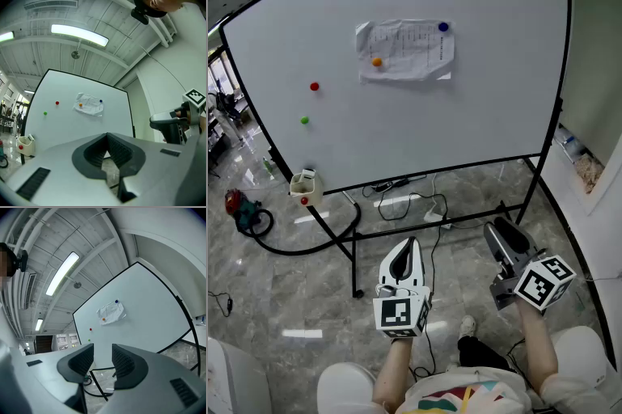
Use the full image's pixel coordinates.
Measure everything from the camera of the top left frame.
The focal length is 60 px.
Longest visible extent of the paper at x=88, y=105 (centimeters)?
I make the paper at x=88, y=105 about 30.0 centimeters.
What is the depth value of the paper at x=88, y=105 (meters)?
About 0.613 meters from the camera.
